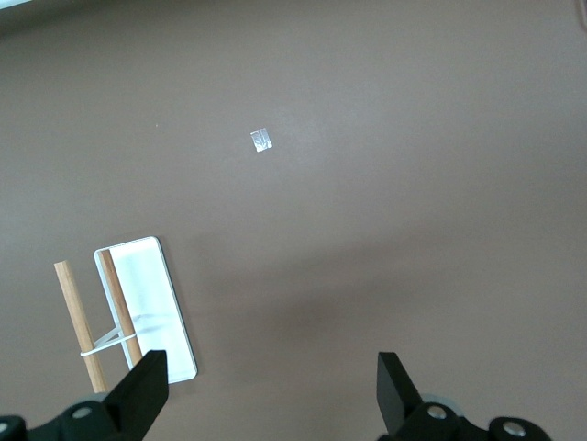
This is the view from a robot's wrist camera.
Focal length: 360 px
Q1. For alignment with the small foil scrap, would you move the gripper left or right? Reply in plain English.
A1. left

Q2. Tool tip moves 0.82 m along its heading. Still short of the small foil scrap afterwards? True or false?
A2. False.

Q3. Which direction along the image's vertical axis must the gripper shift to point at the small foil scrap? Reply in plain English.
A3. In the picture, up.

